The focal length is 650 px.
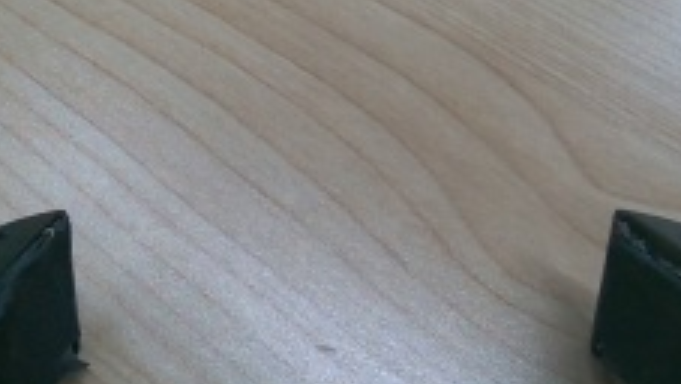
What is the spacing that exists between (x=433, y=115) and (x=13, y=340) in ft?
0.276

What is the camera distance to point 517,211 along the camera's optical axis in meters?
0.117

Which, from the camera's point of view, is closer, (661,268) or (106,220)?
(661,268)

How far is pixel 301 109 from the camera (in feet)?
0.408

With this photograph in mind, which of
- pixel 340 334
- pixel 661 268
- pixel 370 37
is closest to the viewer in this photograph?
pixel 661 268

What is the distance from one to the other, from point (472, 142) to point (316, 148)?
2.9 cm

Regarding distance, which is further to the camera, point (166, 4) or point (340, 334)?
point (166, 4)

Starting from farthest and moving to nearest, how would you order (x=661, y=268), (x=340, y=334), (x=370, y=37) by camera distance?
(x=370, y=37), (x=340, y=334), (x=661, y=268)

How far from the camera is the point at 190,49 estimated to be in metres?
0.129

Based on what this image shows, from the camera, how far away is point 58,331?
8.0cm

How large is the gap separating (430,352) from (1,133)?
86 millimetres

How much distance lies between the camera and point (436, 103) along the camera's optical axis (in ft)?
0.418

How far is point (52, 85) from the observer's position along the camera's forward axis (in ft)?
0.402

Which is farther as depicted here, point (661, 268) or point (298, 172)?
point (298, 172)

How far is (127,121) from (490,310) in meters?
0.073

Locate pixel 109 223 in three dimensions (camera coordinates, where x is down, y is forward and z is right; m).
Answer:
(0.005, 0.109, -0.040)

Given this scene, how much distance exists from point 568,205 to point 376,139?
0.036m

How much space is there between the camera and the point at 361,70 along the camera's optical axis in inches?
5.12

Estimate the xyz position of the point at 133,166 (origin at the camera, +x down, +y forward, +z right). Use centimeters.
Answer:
(-0.5, 11.5, -3.7)

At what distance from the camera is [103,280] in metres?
0.104

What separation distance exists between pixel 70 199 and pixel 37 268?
0.038 metres

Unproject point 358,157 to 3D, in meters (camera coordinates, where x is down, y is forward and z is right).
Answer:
(-0.006, 0.120, 0.003)

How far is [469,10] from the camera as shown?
14.0 centimetres
